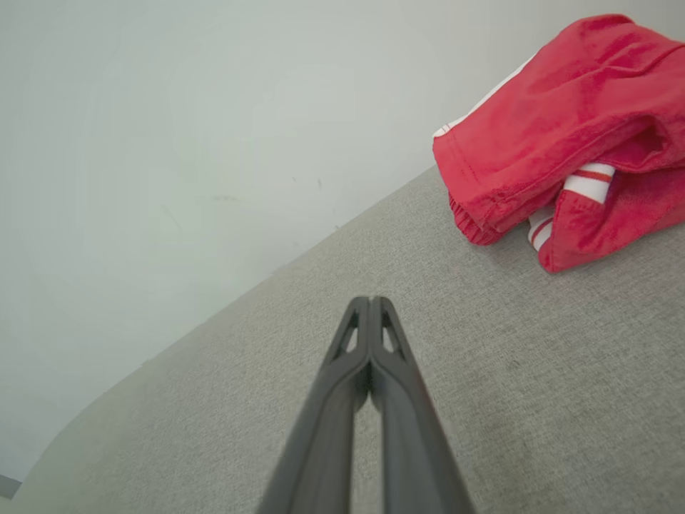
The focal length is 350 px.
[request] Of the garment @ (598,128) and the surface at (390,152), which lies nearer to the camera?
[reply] the garment @ (598,128)
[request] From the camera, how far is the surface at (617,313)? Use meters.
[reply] around 0.151 meters
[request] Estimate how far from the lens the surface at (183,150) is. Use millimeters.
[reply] around 581 millimeters
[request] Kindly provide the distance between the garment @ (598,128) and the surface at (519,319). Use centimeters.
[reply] around 10.0 centimeters
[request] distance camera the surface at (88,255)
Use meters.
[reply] around 0.688 meters
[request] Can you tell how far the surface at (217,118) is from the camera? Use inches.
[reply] around 21.7 inches
